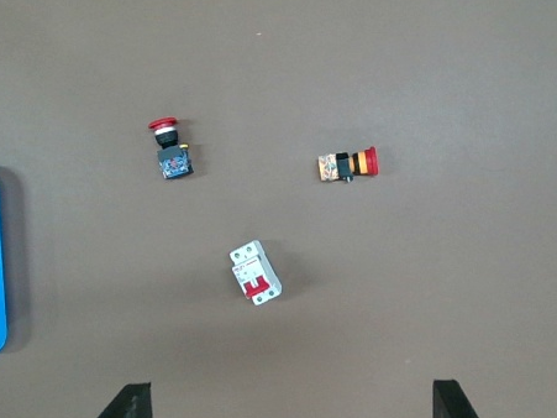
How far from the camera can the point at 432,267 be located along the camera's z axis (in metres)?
0.640

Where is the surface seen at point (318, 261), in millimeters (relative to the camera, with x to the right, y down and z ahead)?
(56, 72, 659)

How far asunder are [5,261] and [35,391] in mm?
191

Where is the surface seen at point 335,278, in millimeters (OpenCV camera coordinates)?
(80, 96, 657)

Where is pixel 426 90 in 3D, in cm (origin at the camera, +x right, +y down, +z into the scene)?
(20.1, -16.0, 63.1)

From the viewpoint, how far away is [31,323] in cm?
71.1

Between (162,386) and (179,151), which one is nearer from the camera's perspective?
(179,151)

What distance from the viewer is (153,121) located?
647 mm

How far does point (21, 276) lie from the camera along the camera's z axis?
0.710 meters

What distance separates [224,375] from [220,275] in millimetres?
143

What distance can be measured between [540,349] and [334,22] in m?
0.530

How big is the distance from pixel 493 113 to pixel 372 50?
0.605 feet

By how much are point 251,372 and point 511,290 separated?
1.250ft

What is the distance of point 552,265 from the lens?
61.9cm

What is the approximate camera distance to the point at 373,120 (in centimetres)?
64.2

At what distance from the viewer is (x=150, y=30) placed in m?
0.672

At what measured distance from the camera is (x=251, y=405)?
0.679 meters

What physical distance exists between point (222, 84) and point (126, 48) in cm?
14.2

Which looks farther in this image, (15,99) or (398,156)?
(15,99)

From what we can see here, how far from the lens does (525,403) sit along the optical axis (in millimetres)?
631

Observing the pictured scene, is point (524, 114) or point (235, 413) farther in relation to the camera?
point (235, 413)
